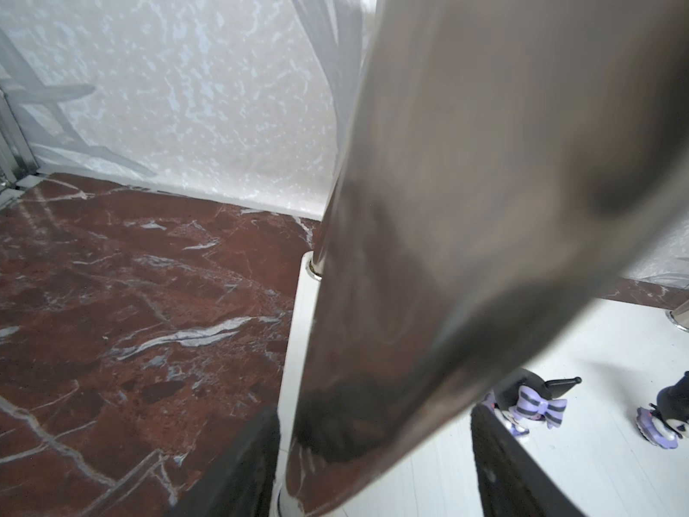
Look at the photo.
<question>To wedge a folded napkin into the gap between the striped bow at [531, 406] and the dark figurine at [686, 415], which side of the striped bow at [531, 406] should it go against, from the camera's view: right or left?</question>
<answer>right</answer>
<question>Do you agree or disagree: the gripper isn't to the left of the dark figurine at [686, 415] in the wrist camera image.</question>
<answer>disagree</answer>
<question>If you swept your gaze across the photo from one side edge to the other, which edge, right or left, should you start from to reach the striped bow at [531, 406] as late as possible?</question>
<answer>left</answer>
